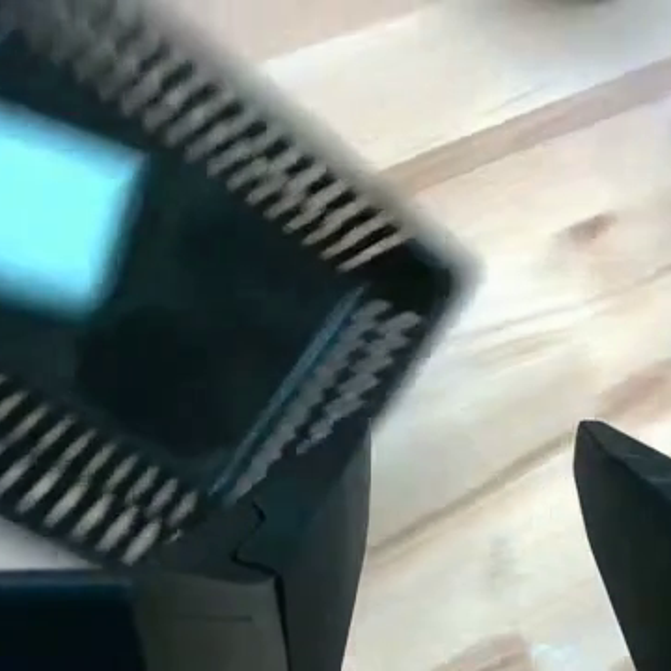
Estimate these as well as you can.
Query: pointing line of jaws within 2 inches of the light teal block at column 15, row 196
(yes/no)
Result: no
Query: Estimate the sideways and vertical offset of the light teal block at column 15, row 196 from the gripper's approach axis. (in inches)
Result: 4.8 inches to the left and 1.4 inches up
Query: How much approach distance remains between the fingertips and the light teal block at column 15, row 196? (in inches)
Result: 2.8 inches
